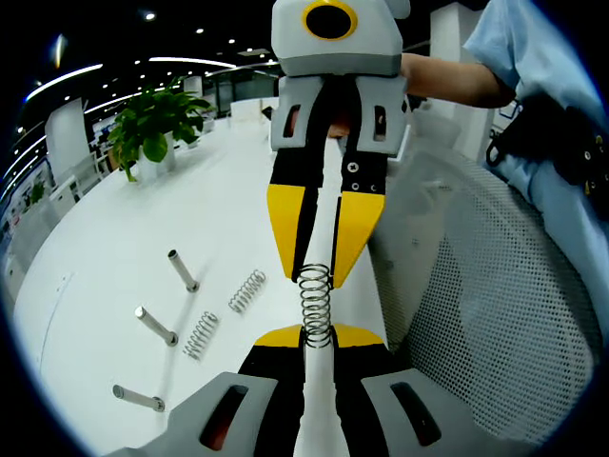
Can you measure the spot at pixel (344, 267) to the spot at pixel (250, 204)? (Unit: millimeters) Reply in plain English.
The real-world distance between the spot at pixel (344, 267) and the spot at pixel (250, 204) is approximately 293 mm.
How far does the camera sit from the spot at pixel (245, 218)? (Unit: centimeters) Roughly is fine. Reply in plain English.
The spot at pixel (245, 218) appears at a camera distance of 32 cm.
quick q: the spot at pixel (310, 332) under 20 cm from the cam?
yes
